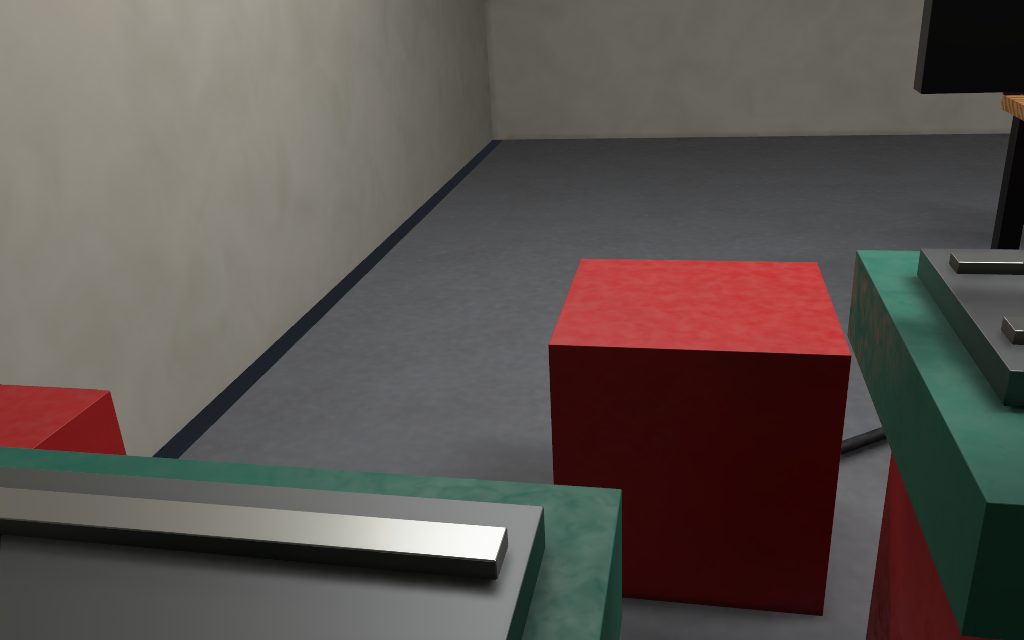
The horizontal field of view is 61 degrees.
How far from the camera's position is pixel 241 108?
11.411 feet

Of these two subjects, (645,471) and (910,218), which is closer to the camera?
(645,471)

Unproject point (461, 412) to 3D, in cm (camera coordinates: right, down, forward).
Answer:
(-18.3, 33.6, 314.0)

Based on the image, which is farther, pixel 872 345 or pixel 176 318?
pixel 176 318

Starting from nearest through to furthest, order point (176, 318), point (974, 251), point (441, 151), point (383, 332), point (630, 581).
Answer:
point (974, 251) < point (630, 581) < point (176, 318) < point (383, 332) < point (441, 151)

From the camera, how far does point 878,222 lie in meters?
4.978

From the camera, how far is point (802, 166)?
631.1 cm

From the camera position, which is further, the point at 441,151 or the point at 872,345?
the point at 441,151

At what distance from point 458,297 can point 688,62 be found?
4.058 m

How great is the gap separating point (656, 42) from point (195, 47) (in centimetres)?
491.0

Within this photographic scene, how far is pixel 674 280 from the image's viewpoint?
7.531 ft

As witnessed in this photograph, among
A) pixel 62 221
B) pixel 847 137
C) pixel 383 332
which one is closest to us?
pixel 62 221

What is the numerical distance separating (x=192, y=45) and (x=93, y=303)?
3.490 ft

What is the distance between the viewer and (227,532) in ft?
2.650

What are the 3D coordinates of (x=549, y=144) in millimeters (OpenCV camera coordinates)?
(326, -1523, 7512)

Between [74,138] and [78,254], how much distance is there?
1.116ft

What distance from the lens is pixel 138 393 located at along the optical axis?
9.444 feet

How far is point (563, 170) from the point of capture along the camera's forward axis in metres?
6.580

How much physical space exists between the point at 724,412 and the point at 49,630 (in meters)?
1.490

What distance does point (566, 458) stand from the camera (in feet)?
6.782

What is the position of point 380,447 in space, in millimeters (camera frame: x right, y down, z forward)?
(-447, 433, 2941)

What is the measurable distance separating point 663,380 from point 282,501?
1.199 metres

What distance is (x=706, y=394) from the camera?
1.930m
